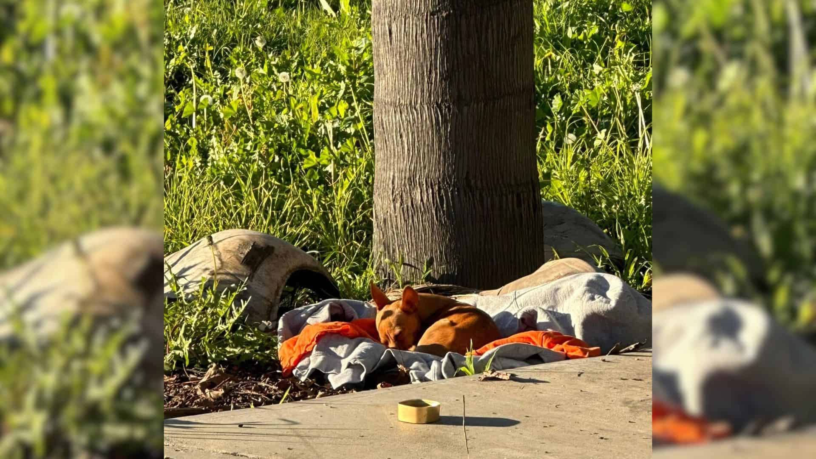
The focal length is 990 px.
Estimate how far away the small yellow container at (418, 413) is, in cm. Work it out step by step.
Endpoints: (397, 411), (440, 411)
Actual size ~ 16.1 cm
Apparent size = 440 - 397 = 43 px
Depth = focal length * actual size / apparent size = 990 * 16.1 / 43 = 370.7 cm
